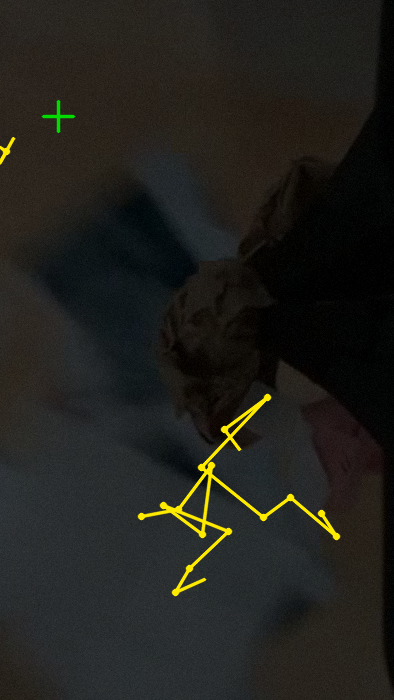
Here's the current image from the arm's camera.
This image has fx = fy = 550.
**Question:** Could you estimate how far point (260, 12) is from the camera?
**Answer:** around 233 millimeters

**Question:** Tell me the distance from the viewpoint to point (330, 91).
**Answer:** around 239 millimeters

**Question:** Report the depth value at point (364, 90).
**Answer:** around 235 millimeters

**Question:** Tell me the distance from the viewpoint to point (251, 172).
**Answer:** around 269 millimeters

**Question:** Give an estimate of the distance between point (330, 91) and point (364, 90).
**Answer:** around 14 millimeters

